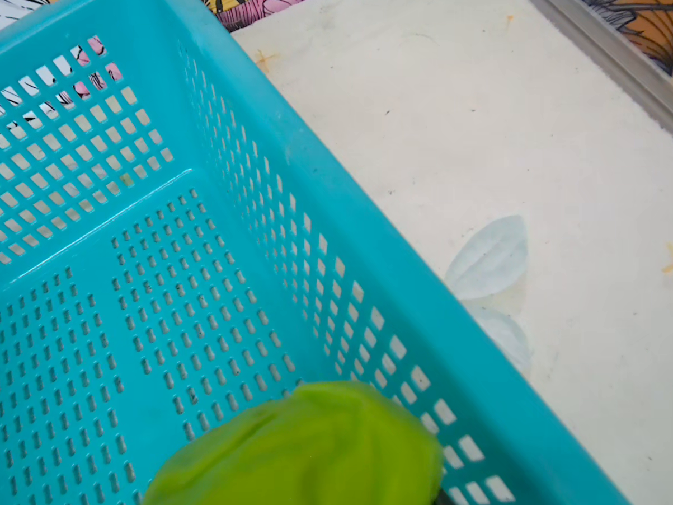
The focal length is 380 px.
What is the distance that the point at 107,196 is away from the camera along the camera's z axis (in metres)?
0.241

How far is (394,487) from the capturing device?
0.066 m

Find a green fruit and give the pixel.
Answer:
(290,487)

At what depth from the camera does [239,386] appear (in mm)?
193

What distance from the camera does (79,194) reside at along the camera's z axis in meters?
0.231

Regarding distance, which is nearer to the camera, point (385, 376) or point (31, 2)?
point (385, 376)

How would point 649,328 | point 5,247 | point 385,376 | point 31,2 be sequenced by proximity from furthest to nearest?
point 31,2, point 5,247, point 649,328, point 385,376

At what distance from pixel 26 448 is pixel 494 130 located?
334mm

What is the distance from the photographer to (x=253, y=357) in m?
0.199

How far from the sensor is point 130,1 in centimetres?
18.8

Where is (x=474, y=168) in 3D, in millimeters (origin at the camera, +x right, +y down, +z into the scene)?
(85, -47, 252)

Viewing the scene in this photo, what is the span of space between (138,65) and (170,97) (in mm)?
22

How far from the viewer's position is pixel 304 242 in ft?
0.484

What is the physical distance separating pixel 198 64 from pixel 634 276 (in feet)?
0.781

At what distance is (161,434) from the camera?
0.602 ft

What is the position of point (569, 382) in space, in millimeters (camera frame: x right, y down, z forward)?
(112, 59, 189)

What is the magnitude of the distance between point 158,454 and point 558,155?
281mm

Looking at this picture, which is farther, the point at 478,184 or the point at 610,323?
the point at 478,184
